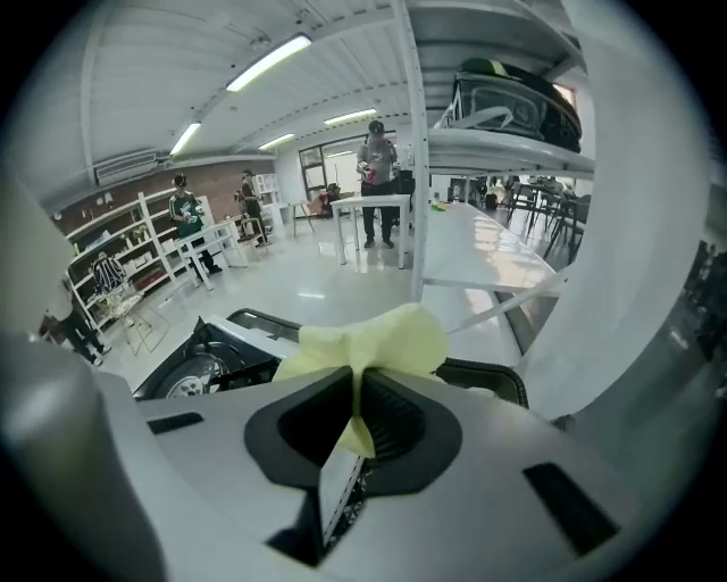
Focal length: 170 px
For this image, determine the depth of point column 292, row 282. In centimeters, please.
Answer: It's roughly 189.1 centimeters from the lens.
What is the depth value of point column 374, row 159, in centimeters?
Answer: Somewhere near 192.4 centimeters.
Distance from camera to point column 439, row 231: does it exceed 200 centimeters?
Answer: Nope.
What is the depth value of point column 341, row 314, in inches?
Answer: Its depth is about 53.2 inches.
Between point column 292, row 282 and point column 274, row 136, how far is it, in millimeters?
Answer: About 4566 millimeters, straight-line.
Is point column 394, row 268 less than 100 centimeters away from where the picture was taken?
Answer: Nope.
